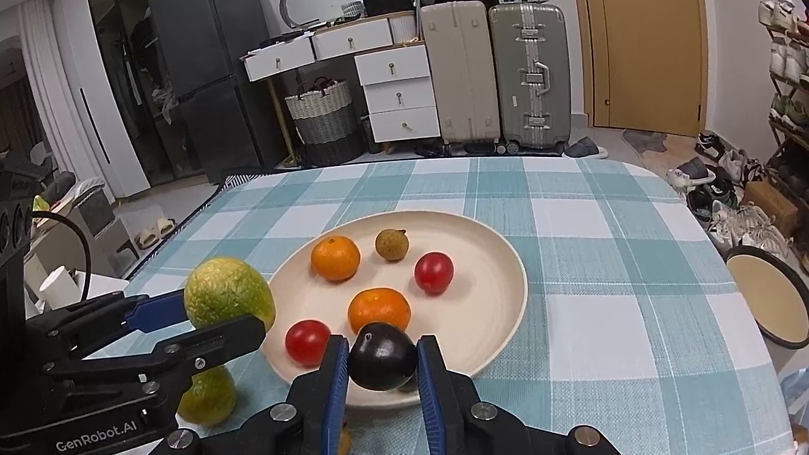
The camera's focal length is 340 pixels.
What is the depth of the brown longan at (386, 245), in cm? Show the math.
True size ≈ 3.0 cm
Opposite edges: (374, 245), (408, 245)
Size in pixels = 408 − 374 = 34 px
Depth = focal length × true size / size in pixels = 340 × 3.0 / 34 = 30.0 cm
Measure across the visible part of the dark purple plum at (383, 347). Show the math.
True size ≈ 2.7 cm
Opposite edges: (383, 322), (383, 390)
Size in pixels = 390 − 322 = 68 px
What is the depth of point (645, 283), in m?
0.223
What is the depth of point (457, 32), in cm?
130.0
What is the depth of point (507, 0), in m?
1.206
